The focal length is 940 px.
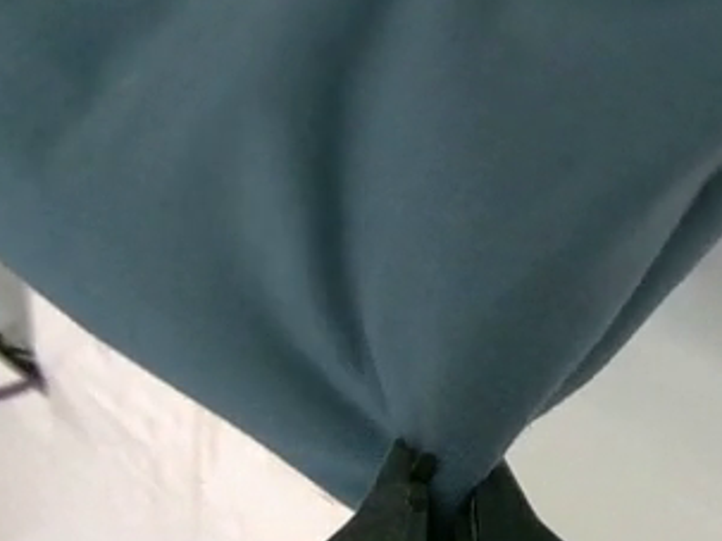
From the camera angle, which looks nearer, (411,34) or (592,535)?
(411,34)

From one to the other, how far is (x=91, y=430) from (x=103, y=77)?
0.361 metres

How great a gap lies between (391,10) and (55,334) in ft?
1.202

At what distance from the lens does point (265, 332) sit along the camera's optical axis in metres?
0.167

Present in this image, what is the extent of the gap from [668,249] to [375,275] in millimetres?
56

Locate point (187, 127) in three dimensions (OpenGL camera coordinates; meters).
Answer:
(-0.033, 0.027, -0.183)

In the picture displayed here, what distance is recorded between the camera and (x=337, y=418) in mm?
159

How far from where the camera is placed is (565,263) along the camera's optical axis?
15.3cm

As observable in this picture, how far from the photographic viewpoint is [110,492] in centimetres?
53.5

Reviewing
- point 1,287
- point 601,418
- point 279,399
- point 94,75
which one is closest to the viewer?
point 279,399

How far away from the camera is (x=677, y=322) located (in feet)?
0.867

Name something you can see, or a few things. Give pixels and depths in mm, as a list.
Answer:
- cloth [325, 46]: 183 mm

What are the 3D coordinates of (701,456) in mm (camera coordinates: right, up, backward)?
(104, -57, -276)

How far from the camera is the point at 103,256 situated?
0.180 meters

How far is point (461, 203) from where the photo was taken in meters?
0.160

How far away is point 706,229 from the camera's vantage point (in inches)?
6.96
